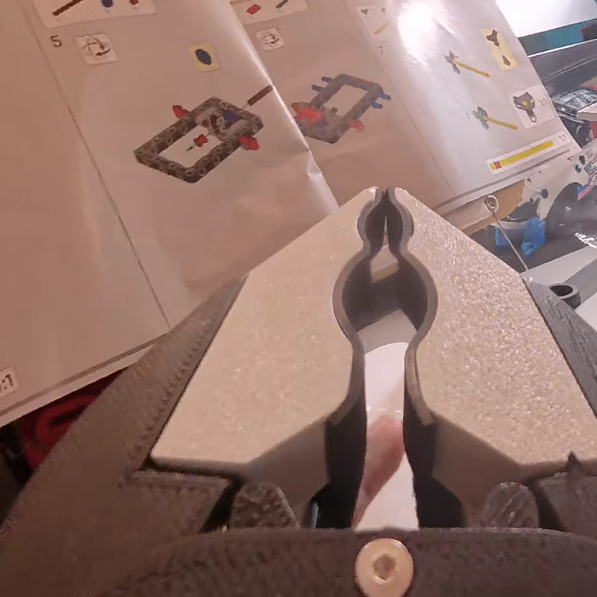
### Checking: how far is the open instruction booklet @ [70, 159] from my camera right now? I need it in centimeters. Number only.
25.5

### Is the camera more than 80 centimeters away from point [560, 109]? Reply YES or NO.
NO

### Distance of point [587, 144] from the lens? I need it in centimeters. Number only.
55.2

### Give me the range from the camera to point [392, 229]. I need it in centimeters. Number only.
12.1

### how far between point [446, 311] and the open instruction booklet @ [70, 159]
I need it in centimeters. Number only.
22.7

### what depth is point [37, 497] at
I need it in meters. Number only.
0.071

